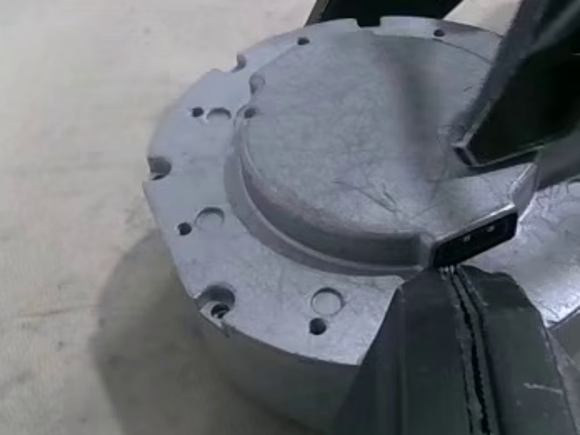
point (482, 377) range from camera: 6cm
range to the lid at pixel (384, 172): 11cm
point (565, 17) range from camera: 10cm
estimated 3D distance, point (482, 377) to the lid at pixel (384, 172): 5cm
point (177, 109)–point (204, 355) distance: 5cm
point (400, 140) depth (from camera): 12cm
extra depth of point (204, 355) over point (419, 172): 3cm
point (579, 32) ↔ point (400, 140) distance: 3cm
